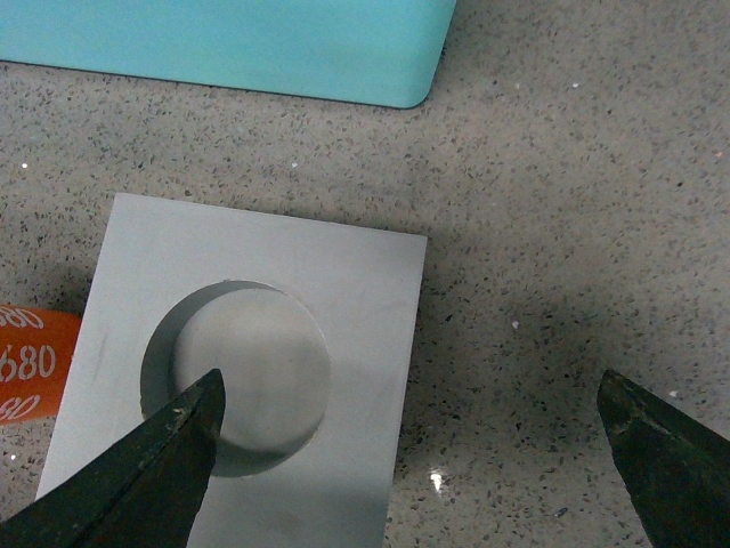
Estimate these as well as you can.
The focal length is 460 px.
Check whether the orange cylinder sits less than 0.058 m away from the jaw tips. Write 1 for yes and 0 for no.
0
